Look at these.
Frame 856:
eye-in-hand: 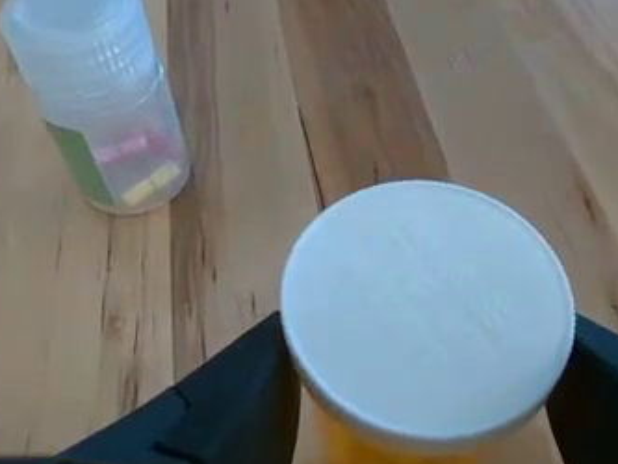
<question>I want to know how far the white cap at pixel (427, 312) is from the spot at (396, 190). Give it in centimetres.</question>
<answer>about 2.3 cm</answer>
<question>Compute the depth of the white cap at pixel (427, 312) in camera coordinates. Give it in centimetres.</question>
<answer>about 8.7 cm</answer>
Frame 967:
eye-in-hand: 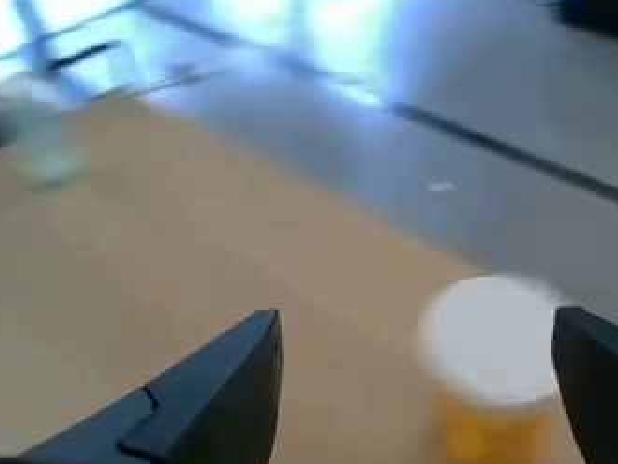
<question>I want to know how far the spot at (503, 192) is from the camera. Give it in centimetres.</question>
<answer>about 165.2 cm</answer>
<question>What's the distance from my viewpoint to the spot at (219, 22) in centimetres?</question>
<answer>about 256.5 cm</answer>
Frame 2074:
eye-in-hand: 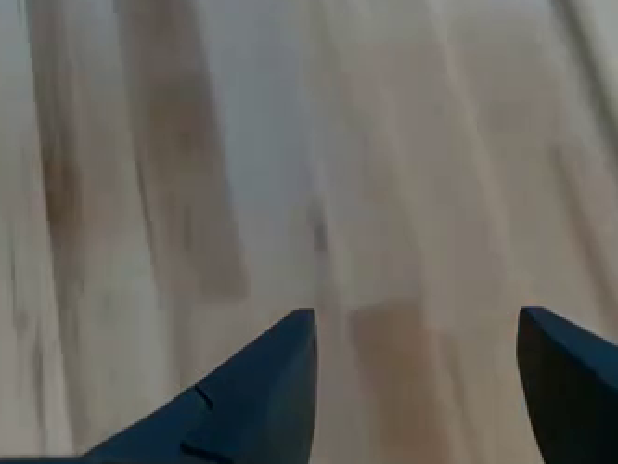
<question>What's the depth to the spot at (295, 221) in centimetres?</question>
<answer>about 31.3 cm</answer>
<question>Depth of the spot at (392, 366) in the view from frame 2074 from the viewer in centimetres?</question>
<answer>about 28.9 cm</answer>
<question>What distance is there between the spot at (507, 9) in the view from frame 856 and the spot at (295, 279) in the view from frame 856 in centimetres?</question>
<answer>about 20.0 cm</answer>
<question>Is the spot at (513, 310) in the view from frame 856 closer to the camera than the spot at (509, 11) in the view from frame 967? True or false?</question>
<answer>true</answer>
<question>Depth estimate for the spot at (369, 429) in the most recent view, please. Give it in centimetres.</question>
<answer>about 28.0 cm</answer>
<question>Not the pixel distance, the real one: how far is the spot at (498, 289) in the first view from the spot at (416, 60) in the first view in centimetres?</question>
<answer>about 15.7 cm</answer>
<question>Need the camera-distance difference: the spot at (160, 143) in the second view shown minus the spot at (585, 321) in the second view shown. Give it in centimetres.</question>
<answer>about 27.6 cm</answer>
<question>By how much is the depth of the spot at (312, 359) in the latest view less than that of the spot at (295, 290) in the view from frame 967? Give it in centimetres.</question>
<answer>17.7 cm</answer>
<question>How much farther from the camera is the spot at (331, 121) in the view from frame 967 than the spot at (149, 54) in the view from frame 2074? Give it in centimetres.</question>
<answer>165.6 cm</answer>
